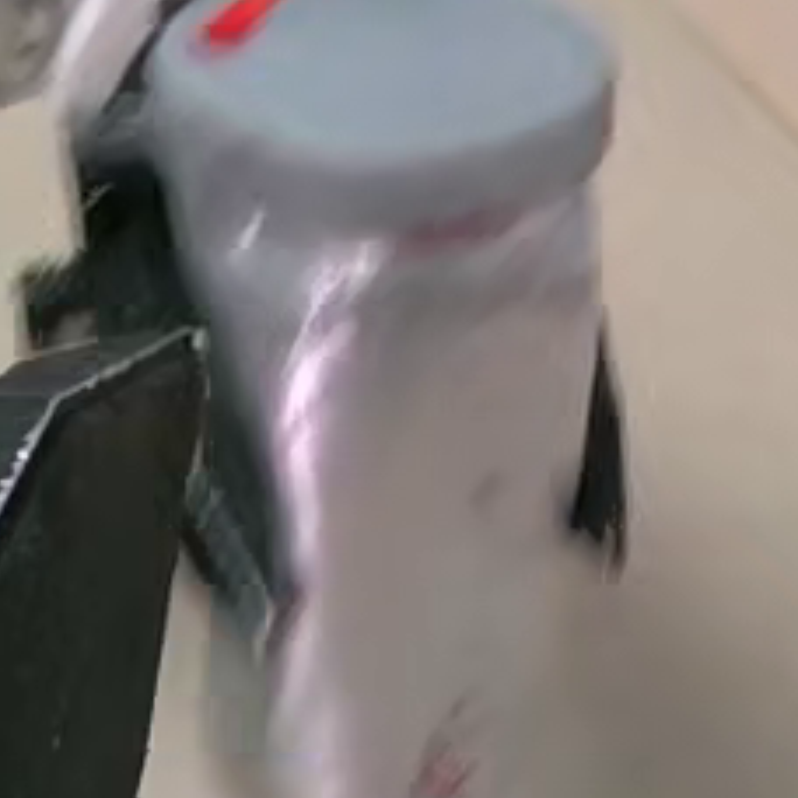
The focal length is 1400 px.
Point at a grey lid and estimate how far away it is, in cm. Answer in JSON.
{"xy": [386, 92], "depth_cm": 13.9}
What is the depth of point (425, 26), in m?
0.153
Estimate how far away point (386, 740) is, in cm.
15.7
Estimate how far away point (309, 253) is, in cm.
13.3
